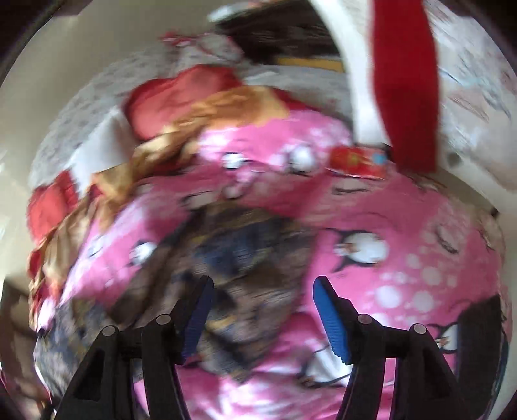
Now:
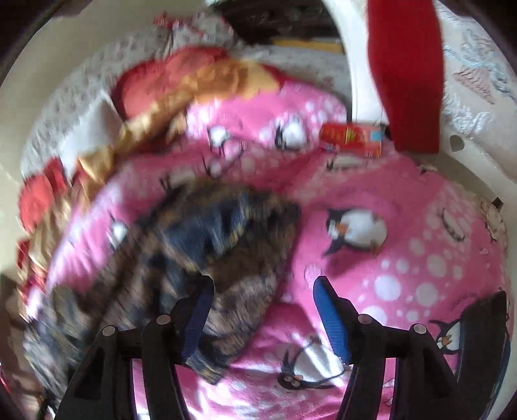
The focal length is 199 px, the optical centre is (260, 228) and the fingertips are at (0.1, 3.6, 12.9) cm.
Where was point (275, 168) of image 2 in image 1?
[287, 191]
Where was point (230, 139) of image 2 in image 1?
[243, 162]
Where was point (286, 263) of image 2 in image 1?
[301, 278]
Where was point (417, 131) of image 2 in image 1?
[417, 151]
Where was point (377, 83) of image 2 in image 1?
[379, 106]
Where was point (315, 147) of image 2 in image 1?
[324, 170]
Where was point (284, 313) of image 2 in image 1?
[300, 322]
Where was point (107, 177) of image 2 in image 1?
[127, 195]
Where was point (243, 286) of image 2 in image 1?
[264, 298]
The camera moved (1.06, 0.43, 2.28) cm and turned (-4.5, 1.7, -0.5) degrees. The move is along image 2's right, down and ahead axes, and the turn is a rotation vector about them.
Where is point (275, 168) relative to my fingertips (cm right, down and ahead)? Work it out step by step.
In image 1: (287, 191)
Lens distortion: small
With the camera's turn undone = (287, 191) rotated by (4.5, -1.7, 0.5) degrees = (282, 175)
Parallax in x = 282 - 275 = 7 px, too small to triangulate
Depth by eye ≈ 24.4 cm
Right of the camera ≈ 1.9 cm
Down from the camera ≈ -7.5 cm
From the fingertips = (right, down, depth) - fingertips = (1.9, -7.5, 24.4) - (0.1, 3.6, 12.9) = (1.8, -11.1, 11.5) cm
Between the fingers? no
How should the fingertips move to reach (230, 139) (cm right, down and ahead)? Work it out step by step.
In image 1: (243, 162)
Lens distortion: small
With the camera's turn undone = (243, 162) rotated by (4.5, -1.7, 0.5) degrees = (237, 144)
Parallax in x = 237 - 230 = 7 px, too small to triangulate
Depth by eye ≈ 25.8 cm
Right of the camera ≈ -4.2 cm
Down from the camera ≈ -12.5 cm
From the fingertips = (right, down, depth) - fingertips = (-4.2, -12.5, 25.8) - (0.1, 3.6, 12.9) = (-4.3, -16.1, 12.9) cm
Between the fingers? no
